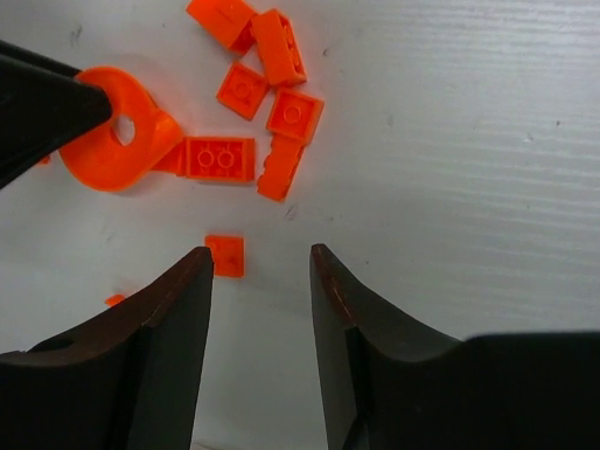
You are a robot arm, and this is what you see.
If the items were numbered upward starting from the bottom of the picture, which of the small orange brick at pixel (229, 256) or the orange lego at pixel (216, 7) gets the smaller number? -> the small orange brick
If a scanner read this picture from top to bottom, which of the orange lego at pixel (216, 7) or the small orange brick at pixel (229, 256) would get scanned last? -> the small orange brick
